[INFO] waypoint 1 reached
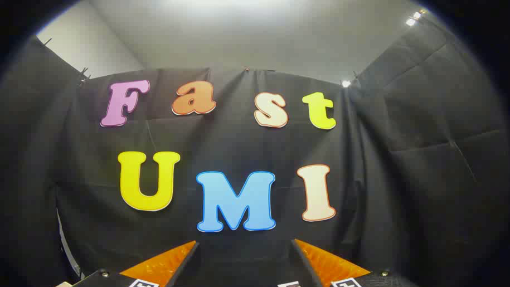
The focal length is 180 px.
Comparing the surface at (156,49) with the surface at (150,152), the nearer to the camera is the surface at (150,152).
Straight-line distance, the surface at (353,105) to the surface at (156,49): 258 centimeters.
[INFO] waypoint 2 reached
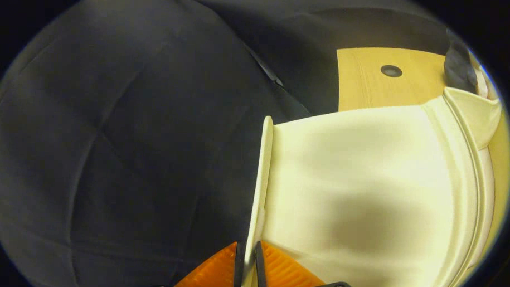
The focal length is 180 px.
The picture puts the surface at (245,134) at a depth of 66 centimeters.
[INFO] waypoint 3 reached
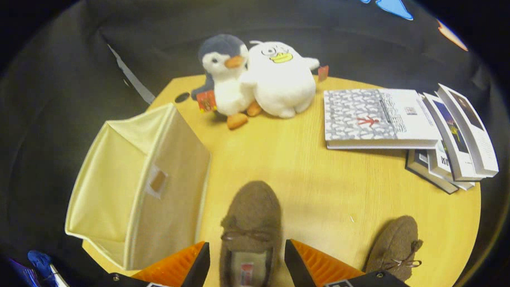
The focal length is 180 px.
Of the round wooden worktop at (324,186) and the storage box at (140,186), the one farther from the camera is the round wooden worktop.
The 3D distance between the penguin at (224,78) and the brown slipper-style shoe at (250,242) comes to 35 centimeters.
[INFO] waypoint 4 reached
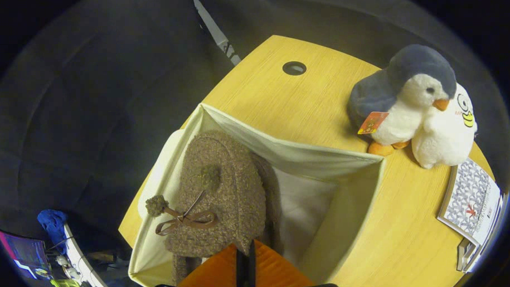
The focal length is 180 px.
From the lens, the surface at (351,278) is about 21 centimeters away.
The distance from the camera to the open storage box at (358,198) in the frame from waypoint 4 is 16 centimeters.
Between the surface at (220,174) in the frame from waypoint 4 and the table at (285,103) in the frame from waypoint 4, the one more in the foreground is the surface at (220,174) in the frame from waypoint 4.
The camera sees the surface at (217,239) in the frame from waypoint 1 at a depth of 72 centimeters.
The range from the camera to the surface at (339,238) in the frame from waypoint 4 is 15 centimeters.
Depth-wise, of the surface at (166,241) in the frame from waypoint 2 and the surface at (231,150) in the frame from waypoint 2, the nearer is the surface at (166,241) in the frame from waypoint 2.
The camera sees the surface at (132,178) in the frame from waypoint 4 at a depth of 77 centimeters.
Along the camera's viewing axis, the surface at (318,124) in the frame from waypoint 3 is 41 centimeters out.
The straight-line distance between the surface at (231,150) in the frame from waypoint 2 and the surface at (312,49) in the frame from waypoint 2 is 54 centimeters.
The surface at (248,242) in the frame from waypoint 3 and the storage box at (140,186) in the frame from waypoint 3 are 16 centimeters apart.
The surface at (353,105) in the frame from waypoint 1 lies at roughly 117 centimeters from the camera.
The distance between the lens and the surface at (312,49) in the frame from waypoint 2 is 58 centimeters.
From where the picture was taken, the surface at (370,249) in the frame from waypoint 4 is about 23 centimeters away.
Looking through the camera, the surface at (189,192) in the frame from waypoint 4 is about 15 centimeters away.
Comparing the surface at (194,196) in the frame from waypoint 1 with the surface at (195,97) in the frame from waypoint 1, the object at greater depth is the surface at (195,97) in the frame from waypoint 1.
